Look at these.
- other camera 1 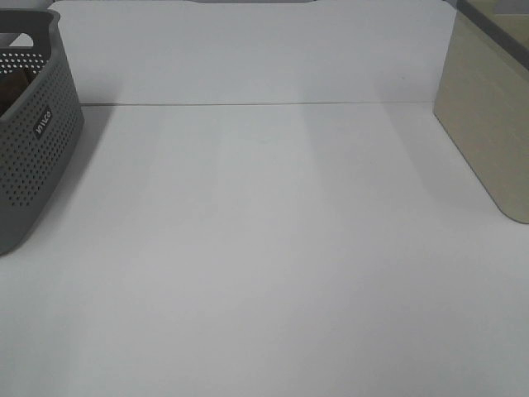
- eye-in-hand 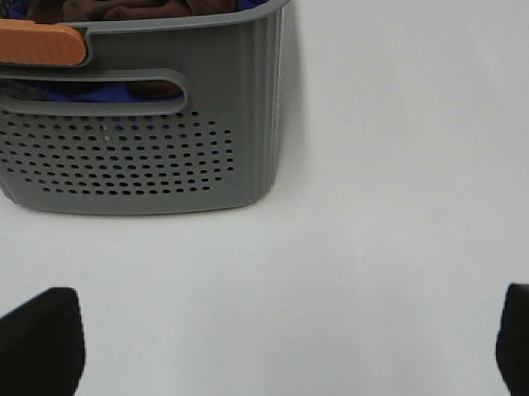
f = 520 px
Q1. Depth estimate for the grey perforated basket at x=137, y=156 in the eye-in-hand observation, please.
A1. About 15.1 inches from the camera.

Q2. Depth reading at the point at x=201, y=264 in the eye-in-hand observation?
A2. It's roughly 16.7 inches from the lens.

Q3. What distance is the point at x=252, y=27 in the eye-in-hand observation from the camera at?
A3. About 12.0 inches.

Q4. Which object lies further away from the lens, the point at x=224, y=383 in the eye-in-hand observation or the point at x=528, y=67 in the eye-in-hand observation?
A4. The farther one is the point at x=528, y=67 in the eye-in-hand observation.

